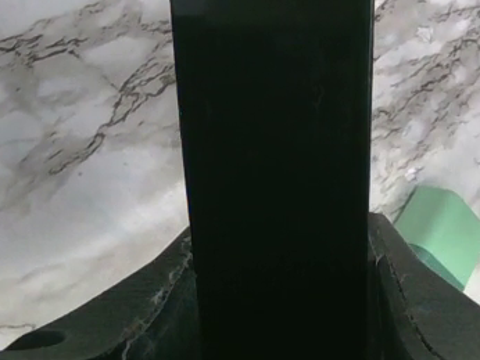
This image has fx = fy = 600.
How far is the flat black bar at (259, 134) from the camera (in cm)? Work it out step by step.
Real size ≈ 2.9 cm
Edge pixels: (181, 134), (369, 134)
Size in pixels = 369 - 181 = 188 px
Depth = focal length · real size / size in pixels = 600 · 2.9 / 188 = 9.3 cm
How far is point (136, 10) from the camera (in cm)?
20.6
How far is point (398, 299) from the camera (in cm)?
9.0
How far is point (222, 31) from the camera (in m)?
0.09
